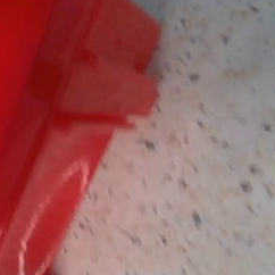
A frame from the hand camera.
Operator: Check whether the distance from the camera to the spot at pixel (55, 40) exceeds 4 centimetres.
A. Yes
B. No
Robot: A.
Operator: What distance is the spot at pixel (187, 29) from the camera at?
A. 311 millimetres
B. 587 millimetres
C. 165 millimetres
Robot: C.
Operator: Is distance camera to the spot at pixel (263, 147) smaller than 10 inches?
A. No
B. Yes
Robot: B.
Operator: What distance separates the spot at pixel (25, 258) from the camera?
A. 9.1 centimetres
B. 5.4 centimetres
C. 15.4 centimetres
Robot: C.
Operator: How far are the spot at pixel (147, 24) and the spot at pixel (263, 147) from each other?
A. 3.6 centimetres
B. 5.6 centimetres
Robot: B.
